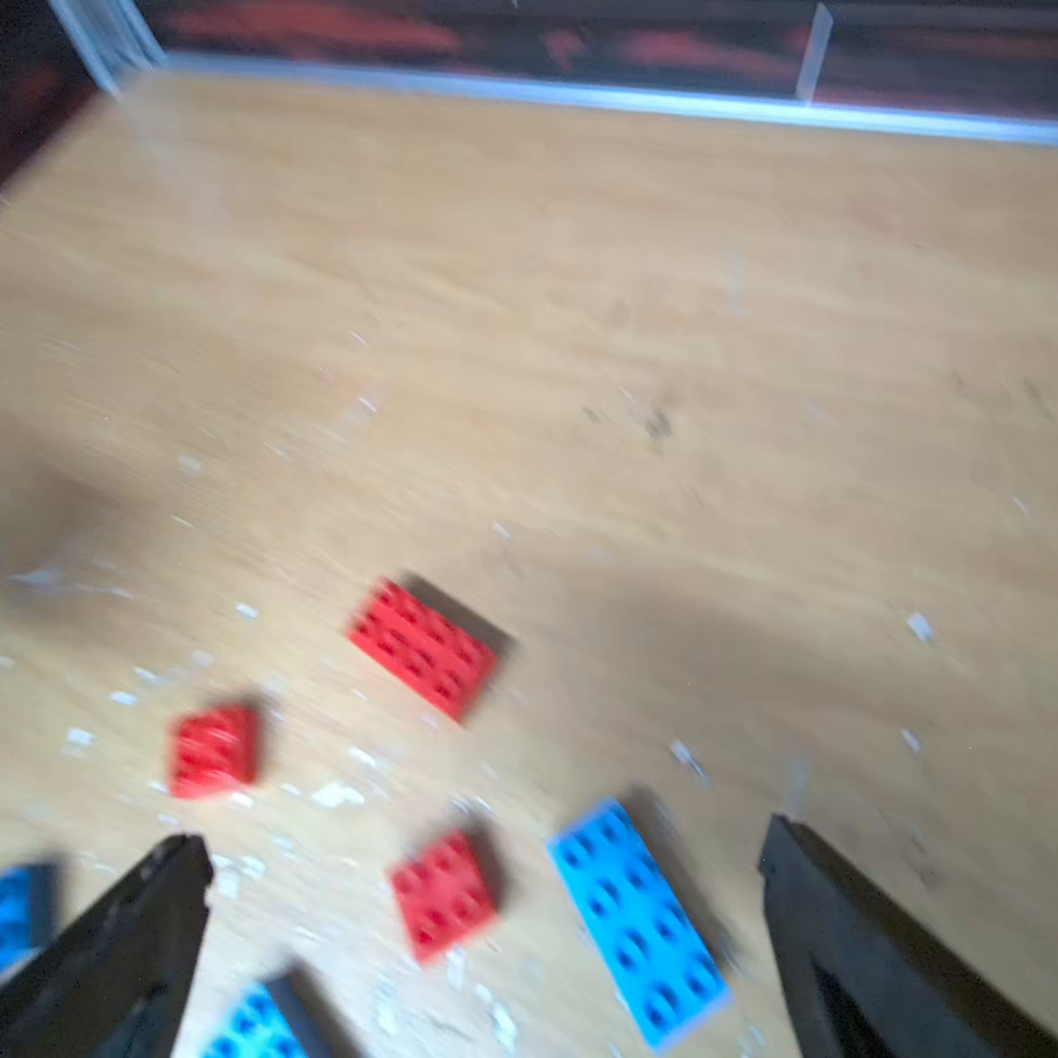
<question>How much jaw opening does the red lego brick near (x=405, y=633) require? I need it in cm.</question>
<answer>3.0 cm</answer>
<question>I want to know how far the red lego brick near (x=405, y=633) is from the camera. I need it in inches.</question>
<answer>10.3 in</answer>
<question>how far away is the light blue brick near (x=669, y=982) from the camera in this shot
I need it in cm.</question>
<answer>18.9 cm</answer>
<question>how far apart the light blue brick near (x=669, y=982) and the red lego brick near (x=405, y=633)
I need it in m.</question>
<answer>0.149 m</answer>
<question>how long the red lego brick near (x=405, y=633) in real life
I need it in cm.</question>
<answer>6.1 cm</answer>
